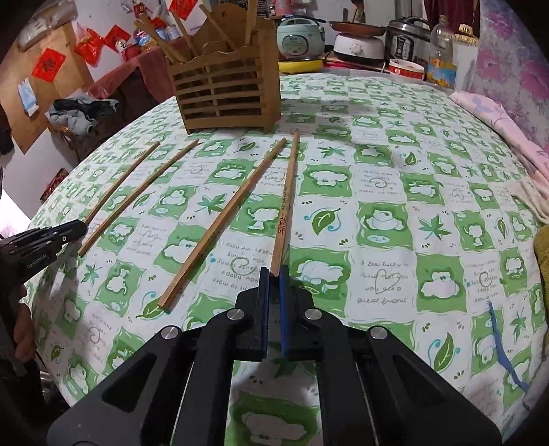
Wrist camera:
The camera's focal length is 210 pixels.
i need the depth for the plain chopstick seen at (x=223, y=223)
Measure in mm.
about 161 millimeters
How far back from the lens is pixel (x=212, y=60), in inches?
about 7.9 inches
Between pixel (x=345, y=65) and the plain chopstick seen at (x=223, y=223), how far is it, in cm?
about 88.8 centimeters
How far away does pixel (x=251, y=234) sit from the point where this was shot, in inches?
about 6.0 inches
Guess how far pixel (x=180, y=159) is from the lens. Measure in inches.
about 9.5 inches
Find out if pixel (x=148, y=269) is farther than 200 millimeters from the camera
nope
